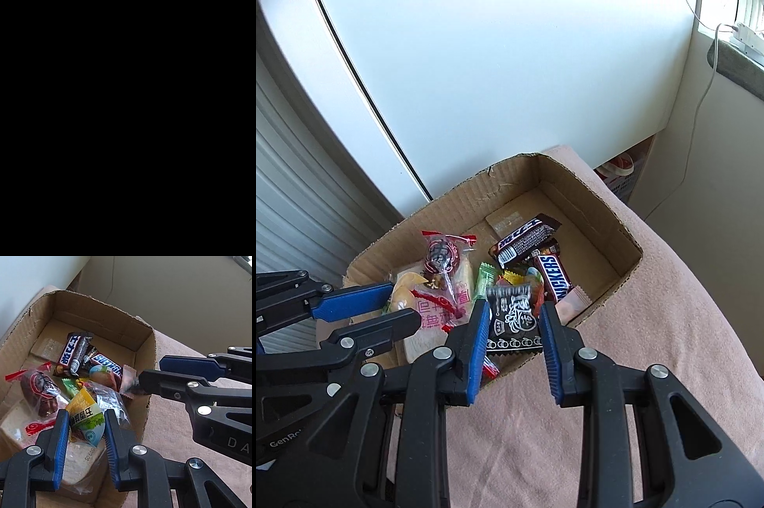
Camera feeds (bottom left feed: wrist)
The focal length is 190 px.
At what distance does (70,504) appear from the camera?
163 millimetres

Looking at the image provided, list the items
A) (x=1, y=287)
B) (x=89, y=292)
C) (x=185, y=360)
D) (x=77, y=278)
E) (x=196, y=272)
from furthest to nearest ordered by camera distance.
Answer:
(x=89, y=292)
(x=77, y=278)
(x=196, y=272)
(x=1, y=287)
(x=185, y=360)

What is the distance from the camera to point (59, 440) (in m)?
0.084

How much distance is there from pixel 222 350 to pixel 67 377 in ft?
2.950

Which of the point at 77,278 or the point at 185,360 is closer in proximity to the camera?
the point at 185,360

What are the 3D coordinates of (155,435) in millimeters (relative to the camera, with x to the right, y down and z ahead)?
(46, 79, 265)

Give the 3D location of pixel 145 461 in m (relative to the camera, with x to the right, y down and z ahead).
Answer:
(0.010, 0.034, 0.075)

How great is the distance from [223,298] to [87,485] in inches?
31.15

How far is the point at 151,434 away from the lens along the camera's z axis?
263 millimetres

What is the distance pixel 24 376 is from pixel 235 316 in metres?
0.852

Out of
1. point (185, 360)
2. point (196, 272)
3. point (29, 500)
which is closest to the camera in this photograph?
point (29, 500)

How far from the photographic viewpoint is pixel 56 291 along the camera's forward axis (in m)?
0.228

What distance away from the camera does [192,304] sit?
27.78 inches

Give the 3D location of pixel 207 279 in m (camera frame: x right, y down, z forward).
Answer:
(0.334, -0.374, 0.595)

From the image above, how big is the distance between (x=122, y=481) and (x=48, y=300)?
0.823 feet

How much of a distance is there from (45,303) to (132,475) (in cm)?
24.6

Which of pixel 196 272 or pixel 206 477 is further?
pixel 196 272

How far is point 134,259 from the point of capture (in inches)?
22.69

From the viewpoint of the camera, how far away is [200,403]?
9.5 centimetres

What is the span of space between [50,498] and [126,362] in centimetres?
21.7

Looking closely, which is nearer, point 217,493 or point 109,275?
point 217,493

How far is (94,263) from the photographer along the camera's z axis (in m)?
0.628

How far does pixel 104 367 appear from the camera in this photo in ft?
0.780
